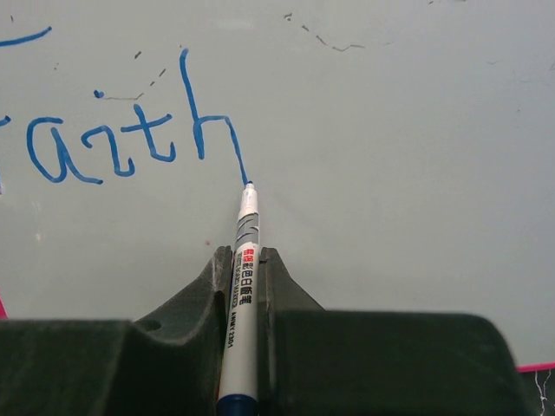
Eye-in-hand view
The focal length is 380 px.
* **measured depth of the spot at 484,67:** 19.9 centimeters
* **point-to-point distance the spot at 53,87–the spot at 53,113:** 1.3 centimeters
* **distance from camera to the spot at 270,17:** 17.8 centimeters
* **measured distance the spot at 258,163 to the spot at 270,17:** 7.2 centimeters
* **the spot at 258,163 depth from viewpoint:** 20.5 centimeters
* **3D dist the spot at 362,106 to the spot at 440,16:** 5.6 centimeters
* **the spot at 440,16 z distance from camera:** 18.7 centimeters
